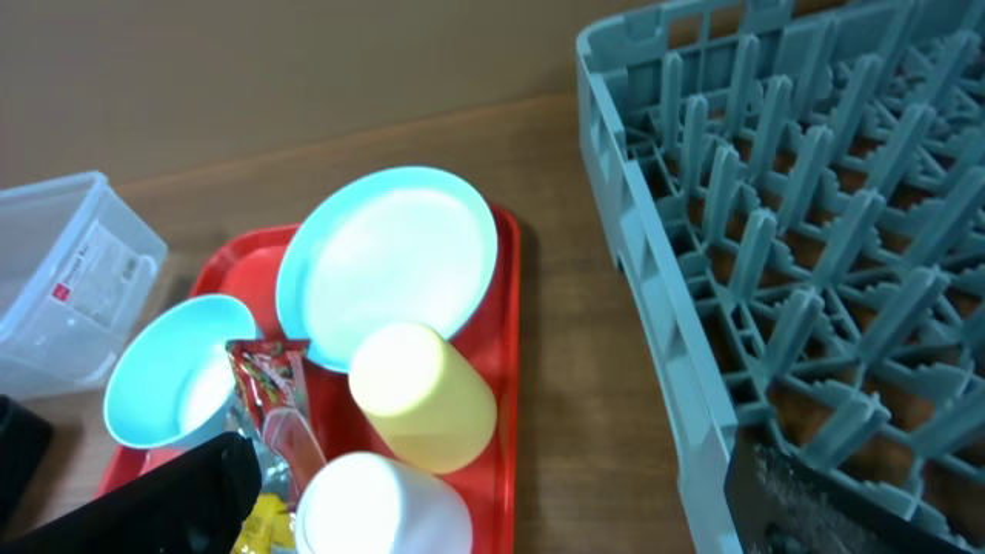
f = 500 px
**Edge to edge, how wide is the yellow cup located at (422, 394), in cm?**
around 6.0 cm

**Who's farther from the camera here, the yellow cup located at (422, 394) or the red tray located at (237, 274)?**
the red tray

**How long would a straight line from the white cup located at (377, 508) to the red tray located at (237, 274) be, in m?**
around 0.319 m

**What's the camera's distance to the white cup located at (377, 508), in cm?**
around 22.3 cm

